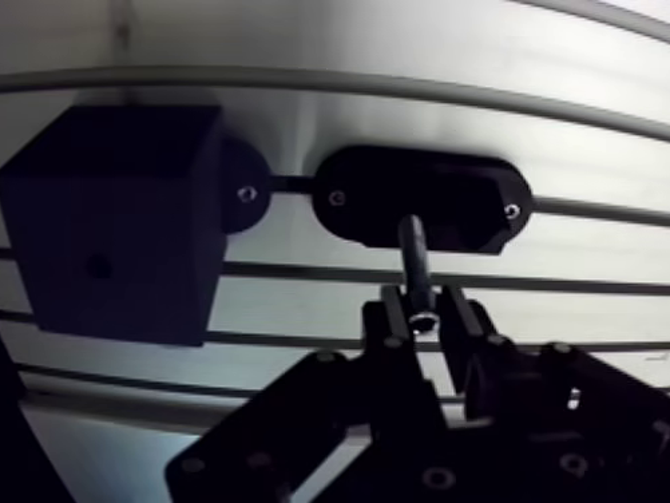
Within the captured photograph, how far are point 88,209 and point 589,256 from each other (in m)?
0.247

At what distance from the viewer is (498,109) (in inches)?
8.52

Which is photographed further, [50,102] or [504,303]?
[504,303]

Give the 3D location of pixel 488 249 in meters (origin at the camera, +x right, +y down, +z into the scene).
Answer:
(0.066, -0.001, 0.213)

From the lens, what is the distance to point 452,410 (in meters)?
0.332

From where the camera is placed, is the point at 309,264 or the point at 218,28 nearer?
the point at 218,28

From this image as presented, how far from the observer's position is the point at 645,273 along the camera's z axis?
0.269m

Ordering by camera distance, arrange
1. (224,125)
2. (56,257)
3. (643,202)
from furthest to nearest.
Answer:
(643,202)
(224,125)
(56,257)

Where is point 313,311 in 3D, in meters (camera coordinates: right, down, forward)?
(-0.012, 0.032, 0.278)

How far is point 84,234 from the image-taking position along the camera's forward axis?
165 mm

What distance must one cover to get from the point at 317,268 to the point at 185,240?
109mm

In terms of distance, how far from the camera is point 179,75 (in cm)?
20.7

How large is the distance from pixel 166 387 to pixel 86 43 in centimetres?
22.1

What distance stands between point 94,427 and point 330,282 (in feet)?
0.688

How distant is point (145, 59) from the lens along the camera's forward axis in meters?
0.197

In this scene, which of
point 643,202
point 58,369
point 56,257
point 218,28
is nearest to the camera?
point 56,257

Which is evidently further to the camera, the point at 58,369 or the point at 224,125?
the point at 58,369

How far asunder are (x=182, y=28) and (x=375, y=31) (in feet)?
0.260

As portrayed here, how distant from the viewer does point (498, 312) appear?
0.283m

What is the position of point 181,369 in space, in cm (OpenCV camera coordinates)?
(-9.6, 7.4, 30.5)

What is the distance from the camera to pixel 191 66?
20.3 cm

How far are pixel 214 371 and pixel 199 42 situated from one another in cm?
19.6

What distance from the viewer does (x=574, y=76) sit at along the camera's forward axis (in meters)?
0.204
